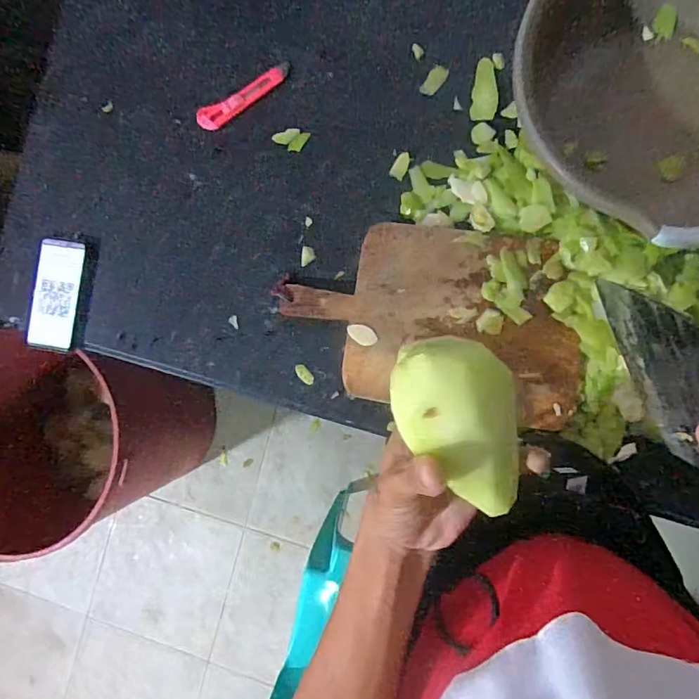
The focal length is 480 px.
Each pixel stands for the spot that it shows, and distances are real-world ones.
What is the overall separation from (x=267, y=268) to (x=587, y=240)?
41.3cm

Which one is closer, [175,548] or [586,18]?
[586,18]

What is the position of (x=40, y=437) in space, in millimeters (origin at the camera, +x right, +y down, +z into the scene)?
(-732, 209, 1148)

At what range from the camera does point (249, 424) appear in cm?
140.3

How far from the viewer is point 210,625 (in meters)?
1.42

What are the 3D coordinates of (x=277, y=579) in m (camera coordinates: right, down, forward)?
(-0.212, 0.678, 1.426)

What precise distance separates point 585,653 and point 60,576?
1640mm

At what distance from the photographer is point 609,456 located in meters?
0.60

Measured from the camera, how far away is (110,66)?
2.382ft

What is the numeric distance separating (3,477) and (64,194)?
2.369 feet

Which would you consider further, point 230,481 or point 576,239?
point 230,481

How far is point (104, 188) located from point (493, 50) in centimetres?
59.0

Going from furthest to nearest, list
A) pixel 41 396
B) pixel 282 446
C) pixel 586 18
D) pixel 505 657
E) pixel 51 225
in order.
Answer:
pixel 282 446 > pixel 41 396 > pixel 51 225 > pixel 586 18 > pixel 505 657

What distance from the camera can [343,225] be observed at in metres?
0.68

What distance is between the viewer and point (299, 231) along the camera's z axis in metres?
0.69

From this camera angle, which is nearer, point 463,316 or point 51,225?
point 463,316

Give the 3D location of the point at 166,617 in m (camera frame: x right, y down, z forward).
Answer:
(-0.546, 0.797, 1.444)

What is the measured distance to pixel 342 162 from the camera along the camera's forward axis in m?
0.69

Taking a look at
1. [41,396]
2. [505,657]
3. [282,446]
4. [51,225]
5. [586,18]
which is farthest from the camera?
[282,446]

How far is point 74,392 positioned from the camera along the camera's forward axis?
3.926 feet

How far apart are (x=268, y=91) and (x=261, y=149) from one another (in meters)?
0.09

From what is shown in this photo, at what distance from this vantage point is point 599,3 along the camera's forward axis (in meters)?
0.59

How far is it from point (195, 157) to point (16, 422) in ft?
2.62
